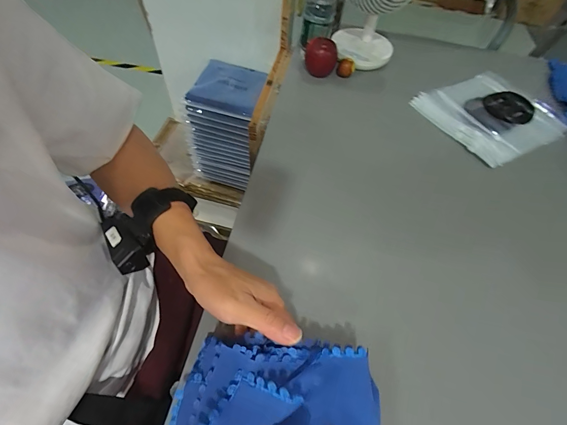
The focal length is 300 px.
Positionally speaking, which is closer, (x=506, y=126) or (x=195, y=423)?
(x=195, y=423)

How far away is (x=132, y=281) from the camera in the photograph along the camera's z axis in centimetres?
40.6

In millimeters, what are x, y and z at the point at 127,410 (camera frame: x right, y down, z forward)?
(-173, 219, 338)

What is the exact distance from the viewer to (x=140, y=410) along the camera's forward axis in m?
0.347

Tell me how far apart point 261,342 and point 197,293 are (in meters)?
0.080

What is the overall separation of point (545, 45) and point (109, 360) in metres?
1.196

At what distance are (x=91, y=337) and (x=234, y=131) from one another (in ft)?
1.628

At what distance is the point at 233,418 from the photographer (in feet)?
0.844

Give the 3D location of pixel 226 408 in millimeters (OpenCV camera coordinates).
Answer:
(-49, 169, 262)

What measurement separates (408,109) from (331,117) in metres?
0.164

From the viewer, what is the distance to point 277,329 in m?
0.260

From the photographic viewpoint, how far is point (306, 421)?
0.269m

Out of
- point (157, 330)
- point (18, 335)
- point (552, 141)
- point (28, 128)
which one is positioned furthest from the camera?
point (552, 141)

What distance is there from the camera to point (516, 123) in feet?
1.916

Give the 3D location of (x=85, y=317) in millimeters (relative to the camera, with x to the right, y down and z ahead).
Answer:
(-210, 111, 324)

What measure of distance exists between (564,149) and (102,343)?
0.782 m

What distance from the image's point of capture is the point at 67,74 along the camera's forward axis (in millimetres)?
255

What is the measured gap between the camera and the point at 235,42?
2.255 feet

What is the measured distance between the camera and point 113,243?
12.70 inches

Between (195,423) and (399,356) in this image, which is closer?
(195,423)

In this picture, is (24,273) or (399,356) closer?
(24,273)

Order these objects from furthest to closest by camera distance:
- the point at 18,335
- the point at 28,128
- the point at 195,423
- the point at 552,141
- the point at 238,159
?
the point at 238,159 → the point at 552,141 → the point at 195,423 → the point at 18,335 → the point at 28,128

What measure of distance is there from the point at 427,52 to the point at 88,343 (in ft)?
2.905
